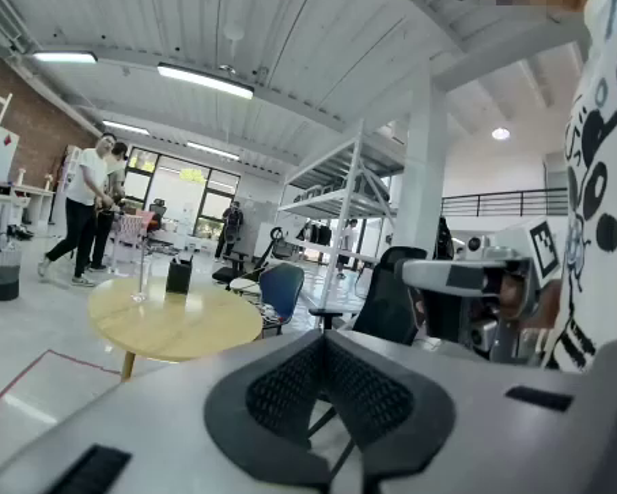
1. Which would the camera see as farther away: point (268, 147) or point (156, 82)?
point (268, 147)
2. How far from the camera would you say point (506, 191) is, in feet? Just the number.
15.7
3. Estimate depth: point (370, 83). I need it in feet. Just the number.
6.3
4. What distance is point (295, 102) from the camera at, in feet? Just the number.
8.3
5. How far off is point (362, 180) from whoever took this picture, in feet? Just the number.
4.9
